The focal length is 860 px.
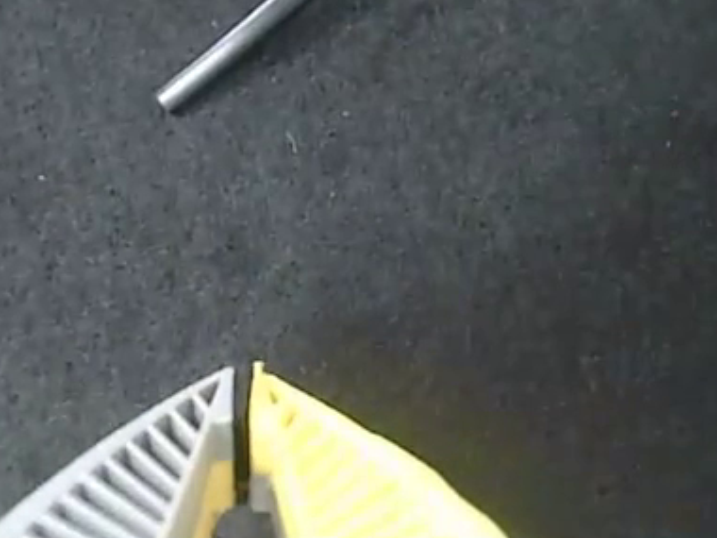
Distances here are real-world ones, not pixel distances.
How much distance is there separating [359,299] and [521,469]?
1.43 inches

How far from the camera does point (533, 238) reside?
0.140 m

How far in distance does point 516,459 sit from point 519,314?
0.89 inches

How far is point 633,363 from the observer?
137mm

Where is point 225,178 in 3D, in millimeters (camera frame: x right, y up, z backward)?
(-23, 16, -146)

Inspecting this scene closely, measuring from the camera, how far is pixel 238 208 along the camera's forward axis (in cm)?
14.5

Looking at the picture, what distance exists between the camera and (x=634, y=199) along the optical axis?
140 mm

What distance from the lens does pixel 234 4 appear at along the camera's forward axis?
0.149 m

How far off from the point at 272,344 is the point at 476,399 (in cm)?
3.4

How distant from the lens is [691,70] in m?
0.141

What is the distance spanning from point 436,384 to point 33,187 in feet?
0.256

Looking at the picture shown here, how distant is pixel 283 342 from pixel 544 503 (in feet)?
0.156

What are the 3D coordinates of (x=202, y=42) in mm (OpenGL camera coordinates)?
(-27, 40, -149)

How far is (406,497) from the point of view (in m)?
0.100

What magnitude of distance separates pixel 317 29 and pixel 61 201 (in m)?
0.054

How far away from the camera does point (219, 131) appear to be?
0.147 m

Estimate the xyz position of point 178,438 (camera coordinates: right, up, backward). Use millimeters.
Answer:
(-24, -22, -111)

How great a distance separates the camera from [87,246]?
146 millimetres
